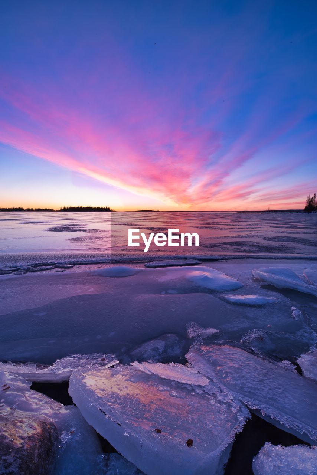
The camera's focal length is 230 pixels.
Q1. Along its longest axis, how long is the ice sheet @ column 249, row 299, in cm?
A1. 40 cm.

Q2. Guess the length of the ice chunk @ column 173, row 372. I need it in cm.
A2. 37 cm.

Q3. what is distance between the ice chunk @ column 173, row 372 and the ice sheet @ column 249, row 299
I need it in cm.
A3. 89 cm.

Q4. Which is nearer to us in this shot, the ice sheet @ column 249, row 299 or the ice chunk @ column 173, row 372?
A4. The ice chunk.

